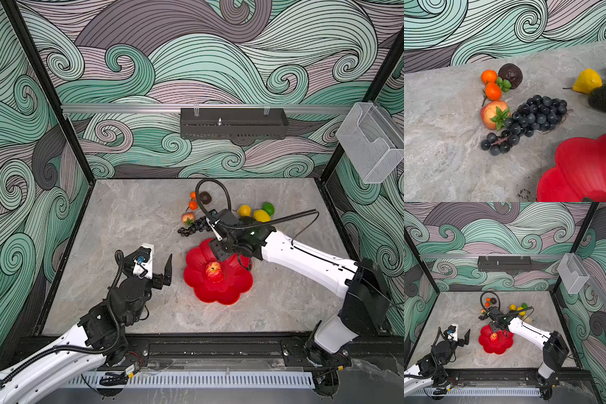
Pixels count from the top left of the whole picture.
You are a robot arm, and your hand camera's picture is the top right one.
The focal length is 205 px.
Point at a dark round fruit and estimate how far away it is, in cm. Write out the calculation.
Position in the image: (511, 75)
Edges: (502, 66), (519, 84)
Span in pixels = √((519 − 502)² + (84 − 66)²) = 25 px
Physical span ≈ 6.0 cm
Distance = focal length × physical span / span in pixels = 205 × 6.0 / 25 = 49.2 cm
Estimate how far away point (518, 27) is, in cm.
66.8
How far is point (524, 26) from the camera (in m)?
0.672
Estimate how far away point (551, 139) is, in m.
0.395
